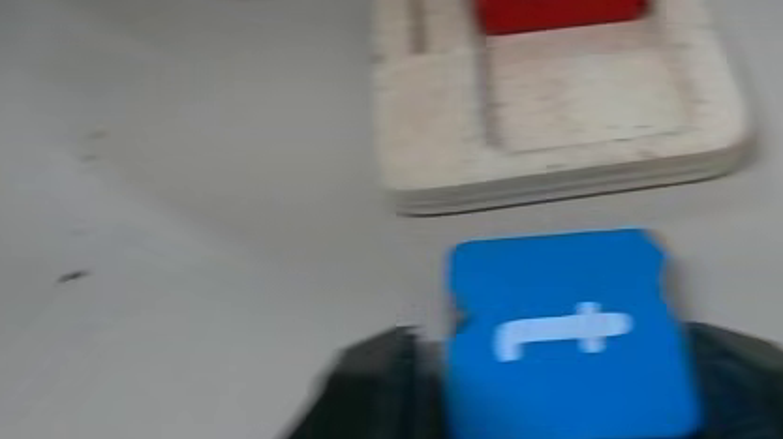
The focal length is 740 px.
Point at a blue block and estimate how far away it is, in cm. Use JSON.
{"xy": [568, 363], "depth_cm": 9.1}
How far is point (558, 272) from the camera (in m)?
0.098
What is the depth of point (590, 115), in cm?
12.1
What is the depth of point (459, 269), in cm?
9.9
